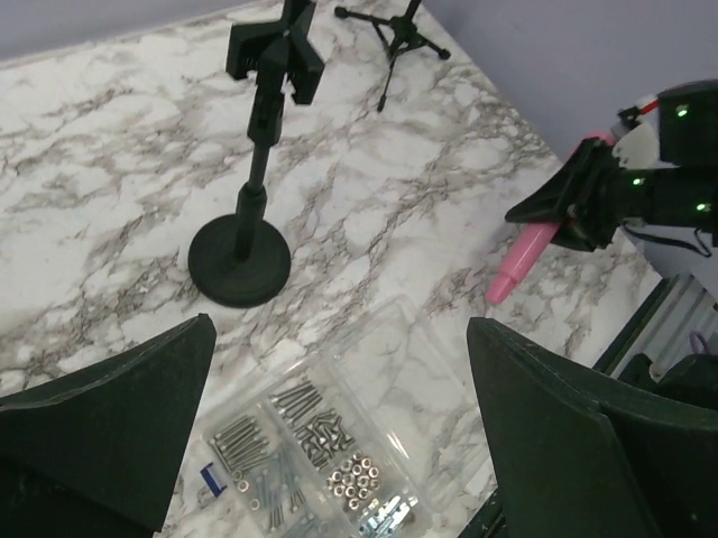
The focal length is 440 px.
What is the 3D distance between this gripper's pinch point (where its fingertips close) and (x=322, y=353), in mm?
340

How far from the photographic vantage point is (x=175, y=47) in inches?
22.44

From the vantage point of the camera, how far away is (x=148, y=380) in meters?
0.10

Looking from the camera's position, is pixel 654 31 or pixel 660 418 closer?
pixel 660 418

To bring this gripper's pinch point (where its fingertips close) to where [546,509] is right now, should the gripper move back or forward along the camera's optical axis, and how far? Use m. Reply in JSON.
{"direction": "back", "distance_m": 0.059}

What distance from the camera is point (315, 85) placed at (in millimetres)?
241

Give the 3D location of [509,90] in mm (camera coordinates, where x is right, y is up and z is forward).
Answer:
(262, 326, 772)

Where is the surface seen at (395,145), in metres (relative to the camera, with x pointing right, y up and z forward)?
(0.048, 0.185, 0.628)

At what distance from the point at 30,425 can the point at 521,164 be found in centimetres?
72.9

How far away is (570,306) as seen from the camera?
62.1 cm

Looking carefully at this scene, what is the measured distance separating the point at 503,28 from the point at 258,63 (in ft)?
2.12

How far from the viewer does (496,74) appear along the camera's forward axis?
0.78 metres

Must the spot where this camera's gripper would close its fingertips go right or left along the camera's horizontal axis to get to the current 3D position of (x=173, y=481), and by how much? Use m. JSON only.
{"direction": "left", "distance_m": 0.045}

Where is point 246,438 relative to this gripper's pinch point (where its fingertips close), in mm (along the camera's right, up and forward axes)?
(-105, -139, 271)

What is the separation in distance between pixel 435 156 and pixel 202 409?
459 mm

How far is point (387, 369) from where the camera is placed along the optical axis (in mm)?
497

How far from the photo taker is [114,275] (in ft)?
1.45

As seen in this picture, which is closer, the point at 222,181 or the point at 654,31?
the point at 222,181

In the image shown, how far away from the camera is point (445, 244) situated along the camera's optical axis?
1.936 ft

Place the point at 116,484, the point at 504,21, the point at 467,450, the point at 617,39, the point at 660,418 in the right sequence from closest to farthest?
the point at 660,418 < the point at 116,484 < the point at 467,450 < the point at 617,39 < the point at 504,21

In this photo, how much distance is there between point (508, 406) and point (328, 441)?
1.202 feet

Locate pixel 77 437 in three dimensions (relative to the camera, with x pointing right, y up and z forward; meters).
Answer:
(-0.050, -0.029, 0.076)

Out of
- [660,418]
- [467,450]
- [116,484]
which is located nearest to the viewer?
[660,418]

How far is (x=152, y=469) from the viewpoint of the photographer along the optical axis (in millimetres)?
104

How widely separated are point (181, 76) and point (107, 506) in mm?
585

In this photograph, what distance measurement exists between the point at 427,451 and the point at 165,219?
0.38 meters
